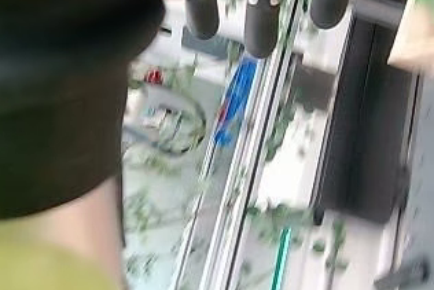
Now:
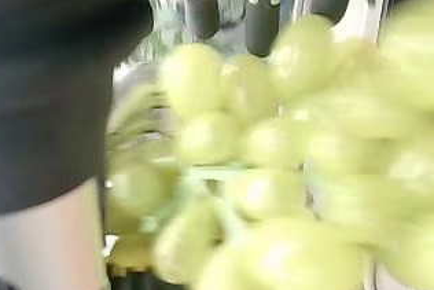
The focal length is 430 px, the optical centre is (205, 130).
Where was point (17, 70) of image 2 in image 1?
on the gripper
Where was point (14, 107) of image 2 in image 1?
on the gripper
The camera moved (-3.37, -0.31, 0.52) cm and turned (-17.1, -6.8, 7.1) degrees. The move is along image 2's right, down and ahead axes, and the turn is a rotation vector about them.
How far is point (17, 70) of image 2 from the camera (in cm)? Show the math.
Same point in image 1: it moves with the camera, so can't triangulate
Depth ≈ 6.5 cm
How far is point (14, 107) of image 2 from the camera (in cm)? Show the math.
Same point in image 1: it moves with the camera, so can't triangulate
Depth ≈ 7.0 cm
